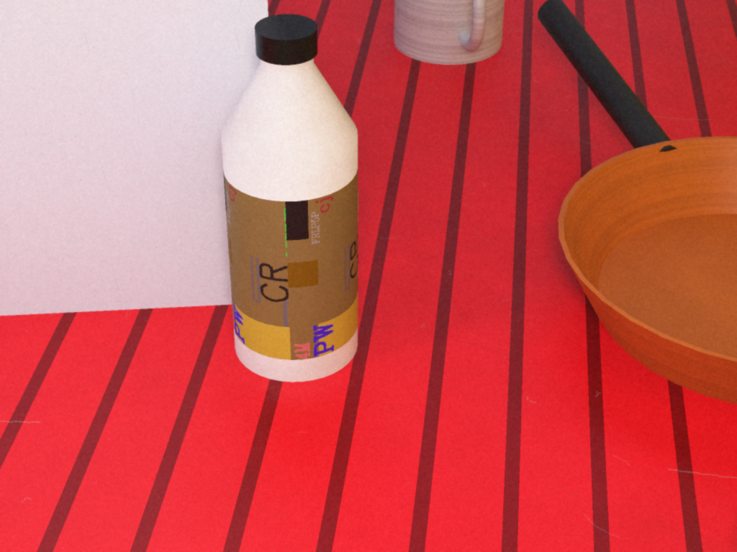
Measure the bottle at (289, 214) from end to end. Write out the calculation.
Actual span ≈ 19.6 cm
Edge pixels: (289, 14), (289, 381)
Apparent span = 381 - 14 = 367 px
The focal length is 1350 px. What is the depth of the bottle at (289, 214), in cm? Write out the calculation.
Depth = focal length * actual span / apparent span = 1350 * 19.6 / 367 = 72.1 cm
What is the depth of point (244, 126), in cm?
65.6
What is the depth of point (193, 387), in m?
0.72
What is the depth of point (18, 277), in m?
0.76
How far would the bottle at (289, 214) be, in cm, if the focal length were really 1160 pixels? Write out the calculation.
Depth = focal length * actual span / apparent span = 1160 * 19.6 / 367 = 62.0 cm
